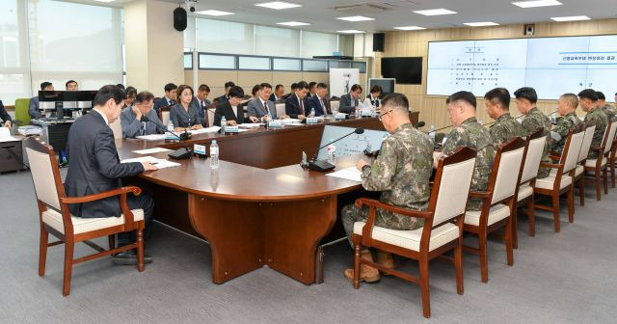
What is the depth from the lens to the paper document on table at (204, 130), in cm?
528.9
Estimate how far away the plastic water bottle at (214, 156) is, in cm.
338.4
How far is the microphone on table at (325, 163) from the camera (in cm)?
327.1
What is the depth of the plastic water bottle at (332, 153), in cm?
350.0
